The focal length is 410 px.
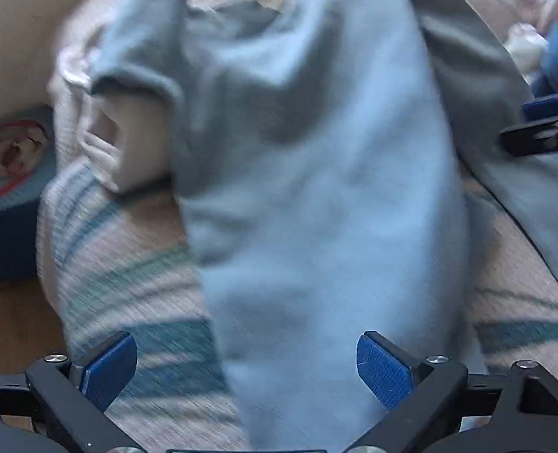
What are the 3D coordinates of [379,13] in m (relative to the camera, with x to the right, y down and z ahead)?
(0.079, -0.161, 0.277)

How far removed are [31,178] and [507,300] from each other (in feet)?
1.896

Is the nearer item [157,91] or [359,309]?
[359,309]

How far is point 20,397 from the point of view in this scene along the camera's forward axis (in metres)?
0.079

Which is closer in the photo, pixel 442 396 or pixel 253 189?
pixel 442 396

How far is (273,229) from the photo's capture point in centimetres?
22.9

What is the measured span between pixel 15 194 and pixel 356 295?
0.501m

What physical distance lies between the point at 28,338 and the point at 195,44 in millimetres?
571

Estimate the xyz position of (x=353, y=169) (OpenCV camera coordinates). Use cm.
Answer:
(4.4, -3.3, 23.9)

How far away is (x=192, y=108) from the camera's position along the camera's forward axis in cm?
25.0

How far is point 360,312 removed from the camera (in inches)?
7.74

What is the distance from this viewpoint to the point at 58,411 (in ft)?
0.223

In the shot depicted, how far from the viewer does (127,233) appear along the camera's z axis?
0.810ft

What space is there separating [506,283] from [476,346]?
58mm

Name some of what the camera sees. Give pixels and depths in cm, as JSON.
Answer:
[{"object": "striped bed cover", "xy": [126, 280], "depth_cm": 22.9}]

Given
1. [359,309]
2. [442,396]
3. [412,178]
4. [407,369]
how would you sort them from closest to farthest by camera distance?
[442,396]
[407,369]
[359,309]
[412,178]

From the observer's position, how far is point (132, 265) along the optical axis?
233 millimetres

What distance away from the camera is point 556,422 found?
0.062m
